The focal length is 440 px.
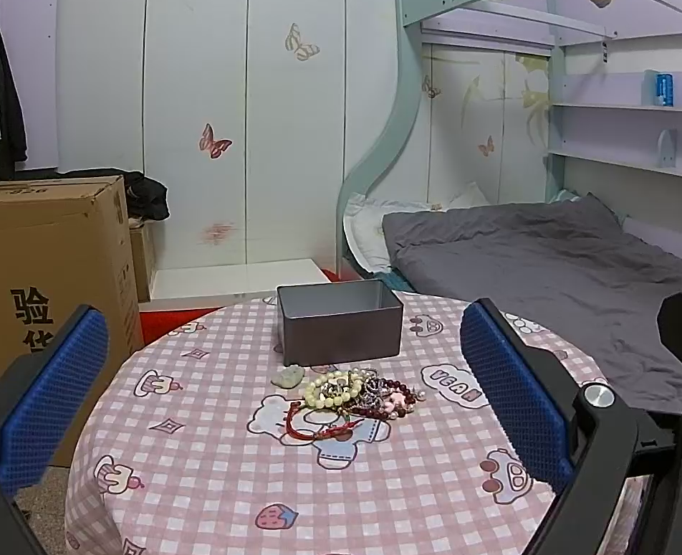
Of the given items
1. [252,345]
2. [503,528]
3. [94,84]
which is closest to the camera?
[503,528]

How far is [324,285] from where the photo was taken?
582 millimetres

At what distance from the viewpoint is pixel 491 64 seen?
1.775 m

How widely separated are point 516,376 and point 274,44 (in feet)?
5.502

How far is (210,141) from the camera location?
154.5cm

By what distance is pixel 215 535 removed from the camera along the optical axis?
278 millimetres

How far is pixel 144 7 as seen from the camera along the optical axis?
50.46 inches

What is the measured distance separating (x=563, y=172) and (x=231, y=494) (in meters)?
2.251

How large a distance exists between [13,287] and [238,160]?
0.980 m

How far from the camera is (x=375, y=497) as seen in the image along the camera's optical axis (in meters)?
0.327

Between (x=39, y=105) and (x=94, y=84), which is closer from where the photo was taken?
(x=39, y=105)

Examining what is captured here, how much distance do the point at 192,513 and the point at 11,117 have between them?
4.735ft

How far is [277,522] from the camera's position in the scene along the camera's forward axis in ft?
0.977

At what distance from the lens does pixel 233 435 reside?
0.390 m

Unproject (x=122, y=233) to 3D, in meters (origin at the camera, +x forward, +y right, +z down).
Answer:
(1.084, -0.583, -0.101)

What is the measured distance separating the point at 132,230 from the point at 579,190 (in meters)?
2.002

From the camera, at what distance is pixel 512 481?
33.2cm

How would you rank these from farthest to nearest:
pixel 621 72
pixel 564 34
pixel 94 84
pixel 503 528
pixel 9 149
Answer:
1. pixel 564 34
2. pixel 621 72
3. pixel 94 84
4. pixel 9 149
5. pixel 503 528

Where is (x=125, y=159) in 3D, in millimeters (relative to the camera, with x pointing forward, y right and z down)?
(1465, -801, -416)

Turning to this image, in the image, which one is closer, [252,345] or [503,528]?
[503,528]

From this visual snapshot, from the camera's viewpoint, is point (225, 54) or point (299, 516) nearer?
point (299, 516)

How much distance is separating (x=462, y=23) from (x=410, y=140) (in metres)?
0.576

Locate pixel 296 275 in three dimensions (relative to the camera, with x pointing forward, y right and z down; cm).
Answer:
(163.6, -16.4, -0.7)
